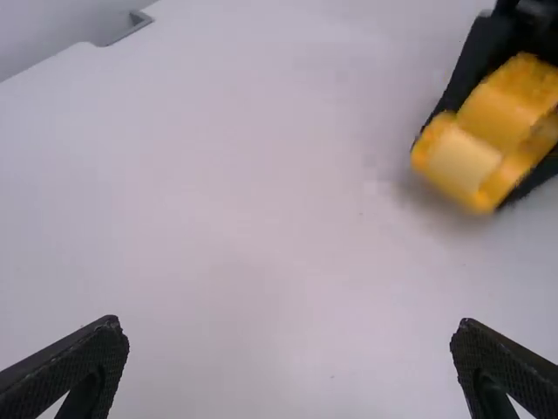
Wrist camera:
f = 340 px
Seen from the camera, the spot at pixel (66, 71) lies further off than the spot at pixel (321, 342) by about 13.3 cm.
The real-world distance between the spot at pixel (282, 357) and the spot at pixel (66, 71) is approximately 31.5 cm.
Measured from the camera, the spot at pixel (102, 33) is 35.3 cm away.
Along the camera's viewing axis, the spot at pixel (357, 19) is 35.0 cm out.
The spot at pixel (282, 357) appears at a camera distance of 17.2 cm.
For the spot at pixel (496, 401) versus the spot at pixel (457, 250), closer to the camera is the spot at pixel (496, 401).
